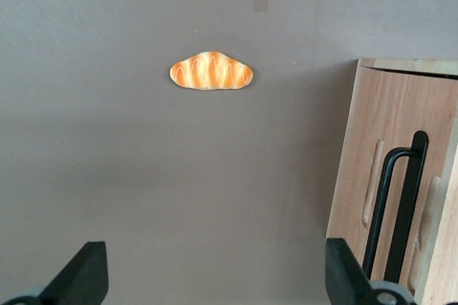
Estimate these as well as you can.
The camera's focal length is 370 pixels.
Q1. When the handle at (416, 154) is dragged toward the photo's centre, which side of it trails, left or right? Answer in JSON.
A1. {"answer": "right"}

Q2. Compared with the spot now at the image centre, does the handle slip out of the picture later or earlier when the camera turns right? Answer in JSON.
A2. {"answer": "later"}

